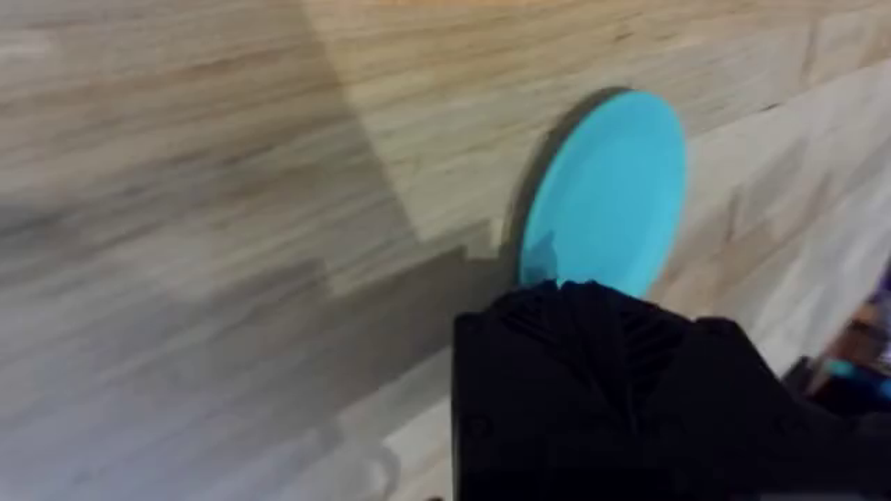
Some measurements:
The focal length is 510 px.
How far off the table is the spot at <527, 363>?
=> It's 6.0 cm up.
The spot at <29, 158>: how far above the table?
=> Its height is 0.0 cm.
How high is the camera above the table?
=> The camera is at 12.2 cm.
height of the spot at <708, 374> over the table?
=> Its height is 8.8 cm.
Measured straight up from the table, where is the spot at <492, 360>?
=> Its height is 5.4 cm.
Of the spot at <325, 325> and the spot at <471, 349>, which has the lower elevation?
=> It's the spot at <325, 325>.
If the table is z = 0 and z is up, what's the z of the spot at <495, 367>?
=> Its height is 5.7 cm.
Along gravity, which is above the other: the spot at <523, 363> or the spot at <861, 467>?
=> It's the spot at <861, 467>.
